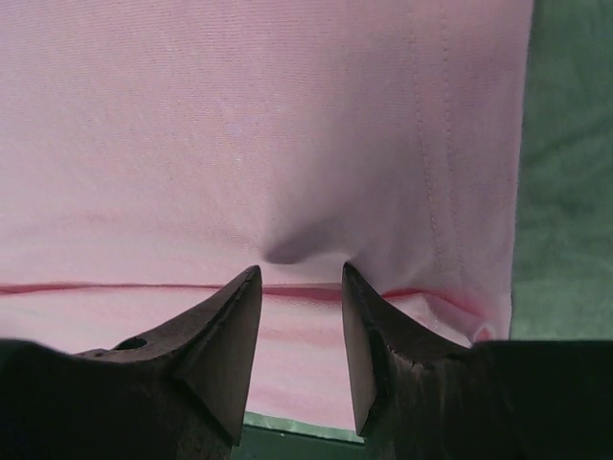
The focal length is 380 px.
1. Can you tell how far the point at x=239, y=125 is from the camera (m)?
Approx. 0.116 m.
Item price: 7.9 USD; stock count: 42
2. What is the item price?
The item price is 7.9 USD.
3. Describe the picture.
Two dark gripper fingers are positioned over a folded pink cloth lying on a green surface.
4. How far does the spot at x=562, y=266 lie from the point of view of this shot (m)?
Approx. 0.119 m.
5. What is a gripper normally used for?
It is normally used for grasping and moving objects.
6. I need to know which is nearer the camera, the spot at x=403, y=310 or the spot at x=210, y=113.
The spot at x=210, y=113.
